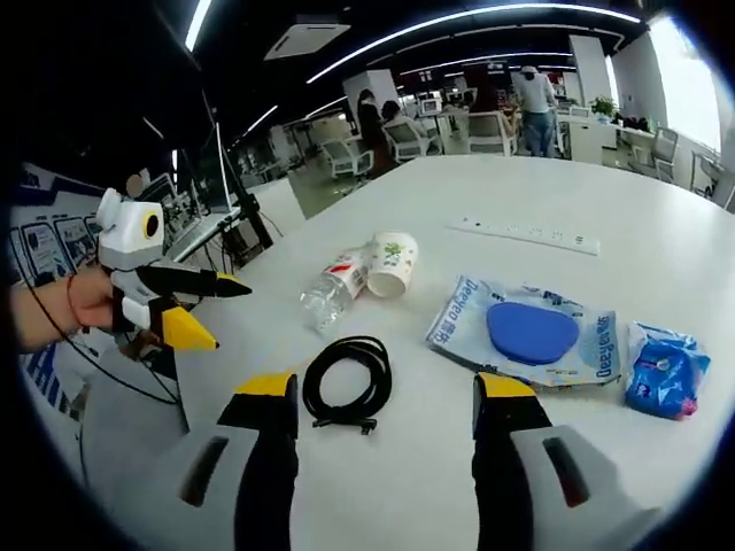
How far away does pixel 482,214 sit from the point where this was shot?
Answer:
approximately 0.46 m
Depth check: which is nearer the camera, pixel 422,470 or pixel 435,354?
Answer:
pixel 422,470
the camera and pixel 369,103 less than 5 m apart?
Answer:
yes
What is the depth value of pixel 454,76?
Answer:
approximately 2.37 m
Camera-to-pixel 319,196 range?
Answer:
approximately 3.83 m
